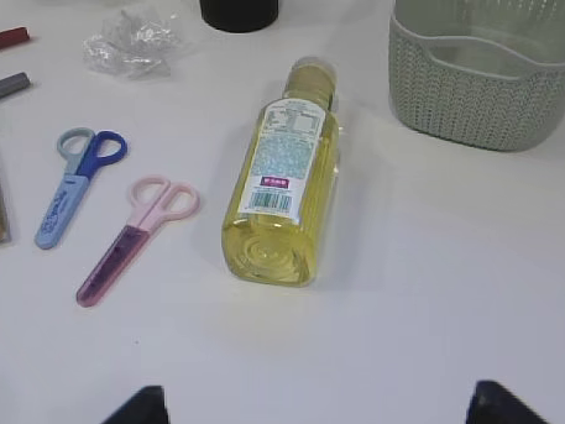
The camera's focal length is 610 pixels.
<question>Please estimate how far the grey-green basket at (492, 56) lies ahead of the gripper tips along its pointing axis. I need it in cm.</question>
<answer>35.1 centimetres</answer>
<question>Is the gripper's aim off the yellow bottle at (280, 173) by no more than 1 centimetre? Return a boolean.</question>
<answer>false</answer>
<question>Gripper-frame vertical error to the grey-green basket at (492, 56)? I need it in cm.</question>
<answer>3.5 centimetres up</answer>
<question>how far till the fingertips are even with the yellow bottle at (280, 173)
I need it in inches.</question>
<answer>11.3 inches</answer>
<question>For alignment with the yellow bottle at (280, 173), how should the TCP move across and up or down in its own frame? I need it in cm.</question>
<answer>1.8 centimetres left, then 3.1 centimetres down</answer>
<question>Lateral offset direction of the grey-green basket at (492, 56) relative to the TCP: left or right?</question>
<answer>right</answer>
